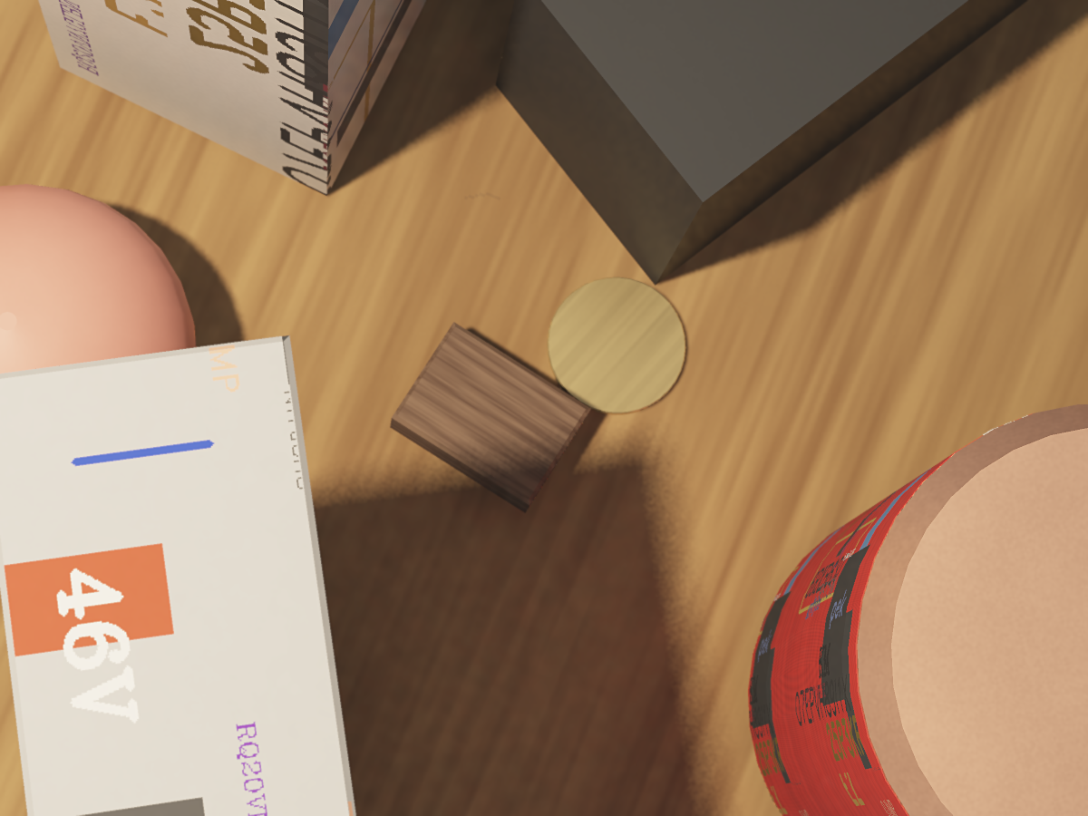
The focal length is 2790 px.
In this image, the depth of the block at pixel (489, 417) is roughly 48.7 cm.
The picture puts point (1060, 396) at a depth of 50.9 cm.
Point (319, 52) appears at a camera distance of 41.6 cm.
